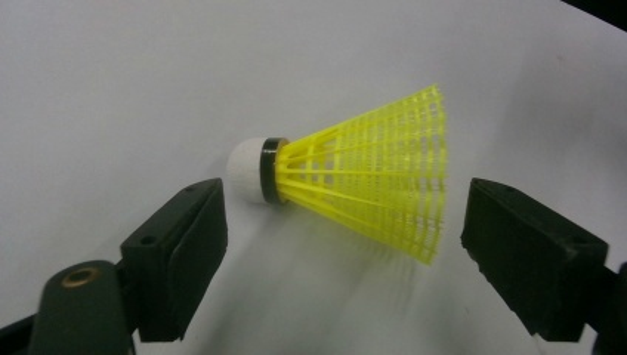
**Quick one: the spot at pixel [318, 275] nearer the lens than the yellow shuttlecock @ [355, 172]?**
no

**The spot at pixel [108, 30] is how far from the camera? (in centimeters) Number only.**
17.9

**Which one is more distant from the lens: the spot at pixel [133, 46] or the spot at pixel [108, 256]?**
spot at pixel [133, 46]

